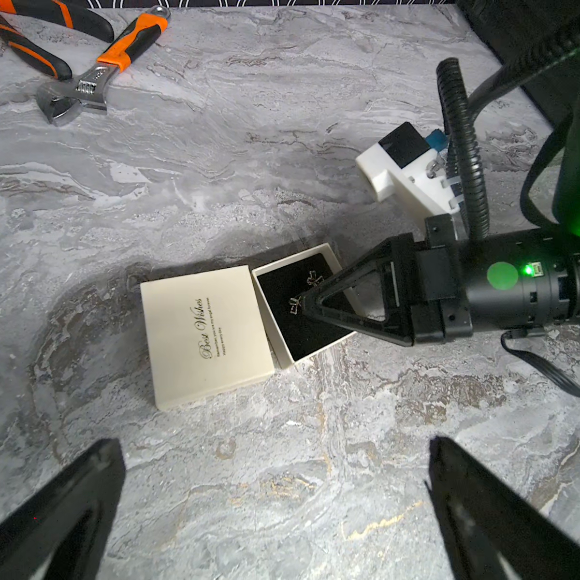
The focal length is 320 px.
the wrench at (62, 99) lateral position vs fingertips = 20.0 cm left
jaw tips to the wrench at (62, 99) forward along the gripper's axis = 27.7 cm
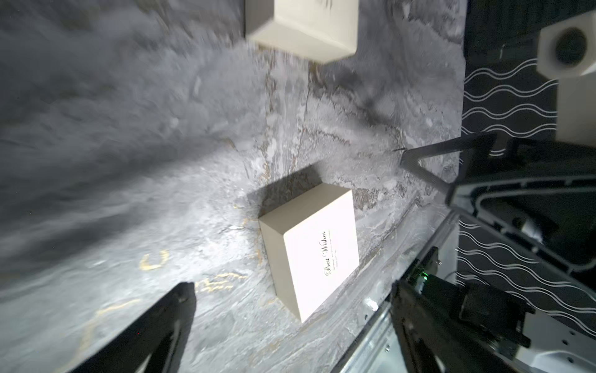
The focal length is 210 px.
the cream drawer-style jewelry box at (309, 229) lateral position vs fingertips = 1.2 cm right
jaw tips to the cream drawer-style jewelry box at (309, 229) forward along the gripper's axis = 6.2 cm
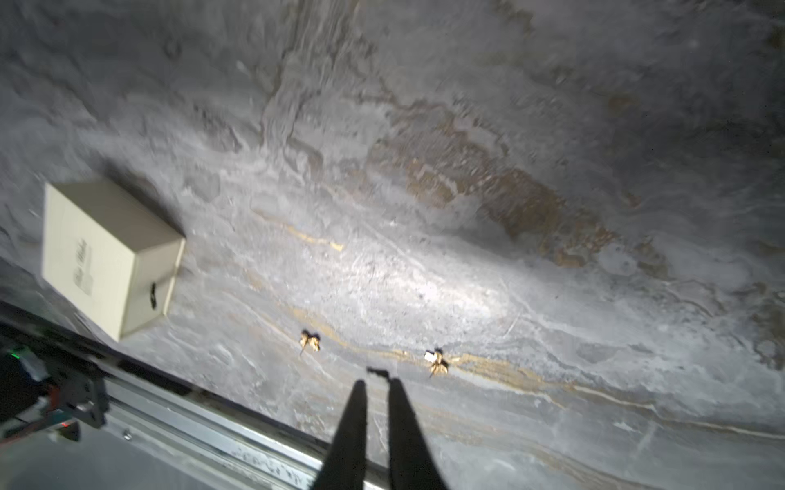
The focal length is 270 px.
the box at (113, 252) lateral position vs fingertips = 17.5 cm left
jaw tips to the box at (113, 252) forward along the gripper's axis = 9.2 cm
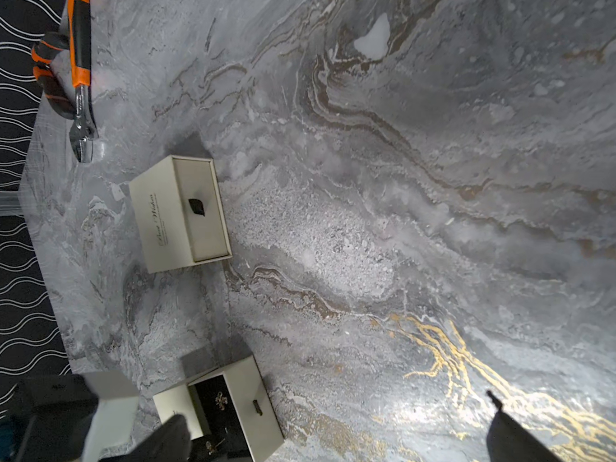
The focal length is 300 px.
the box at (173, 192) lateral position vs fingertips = 13.0 cm left
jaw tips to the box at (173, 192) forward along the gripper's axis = 16.4 cm
